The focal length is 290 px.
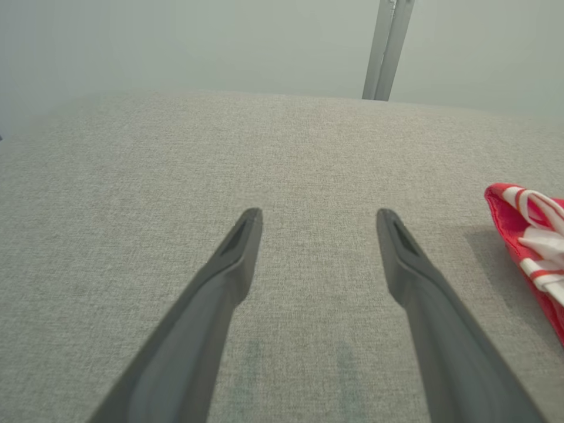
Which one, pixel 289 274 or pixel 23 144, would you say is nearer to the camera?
pixel 289 274

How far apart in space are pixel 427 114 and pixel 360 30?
349 millimetres

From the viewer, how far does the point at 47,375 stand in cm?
14.9

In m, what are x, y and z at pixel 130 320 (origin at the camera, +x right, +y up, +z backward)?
(-0.084, -0.061, -0.167)

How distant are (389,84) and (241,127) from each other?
51.5 cm

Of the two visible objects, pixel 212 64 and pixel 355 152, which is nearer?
pixel 355 152

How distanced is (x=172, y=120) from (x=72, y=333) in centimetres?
23.7

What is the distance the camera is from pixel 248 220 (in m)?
0.098

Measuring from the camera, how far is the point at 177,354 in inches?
2.42

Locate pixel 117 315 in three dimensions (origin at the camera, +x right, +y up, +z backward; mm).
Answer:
(-92, -59, -169)

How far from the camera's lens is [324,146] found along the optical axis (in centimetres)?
28.5

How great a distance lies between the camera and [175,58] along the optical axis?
65.5cm

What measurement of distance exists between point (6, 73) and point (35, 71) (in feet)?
0.254

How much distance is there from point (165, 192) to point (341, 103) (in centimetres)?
26.7

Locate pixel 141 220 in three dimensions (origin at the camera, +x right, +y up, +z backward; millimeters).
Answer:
(-102, -6, -218)

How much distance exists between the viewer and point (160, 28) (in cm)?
61.5

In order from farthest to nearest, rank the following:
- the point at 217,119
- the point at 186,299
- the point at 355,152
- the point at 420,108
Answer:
the point at 420,108
the point at 217,119
the point at 355,152
the point at 186,299

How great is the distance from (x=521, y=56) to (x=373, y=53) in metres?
0.361

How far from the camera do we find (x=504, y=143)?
0.302 meters

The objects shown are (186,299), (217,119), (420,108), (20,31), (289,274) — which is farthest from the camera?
(20,31)

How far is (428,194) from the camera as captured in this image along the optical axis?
0.234 m

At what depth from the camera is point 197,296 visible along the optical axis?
72mm

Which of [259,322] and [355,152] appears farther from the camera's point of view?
[355,152]
